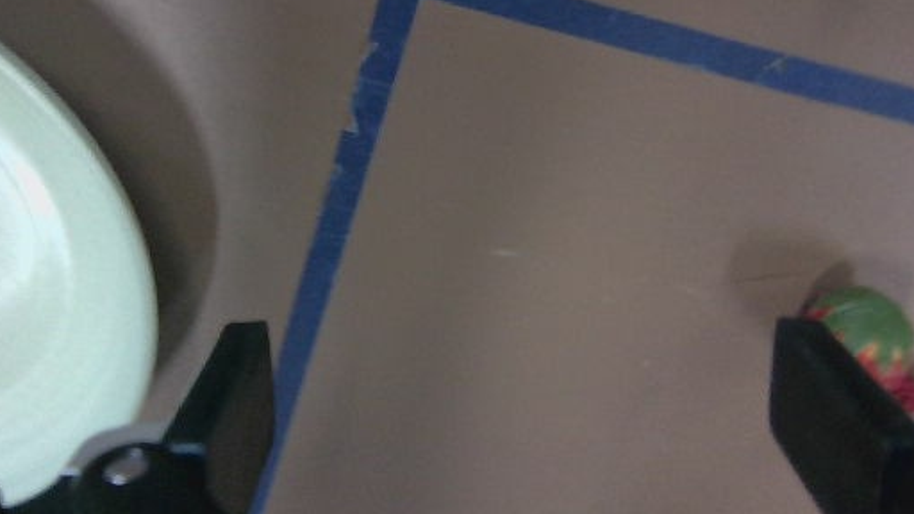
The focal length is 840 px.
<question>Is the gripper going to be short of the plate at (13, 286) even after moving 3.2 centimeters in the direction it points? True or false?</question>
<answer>true</answer>
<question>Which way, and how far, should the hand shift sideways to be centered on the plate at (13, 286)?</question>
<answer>138 millimeters to the left</answer>
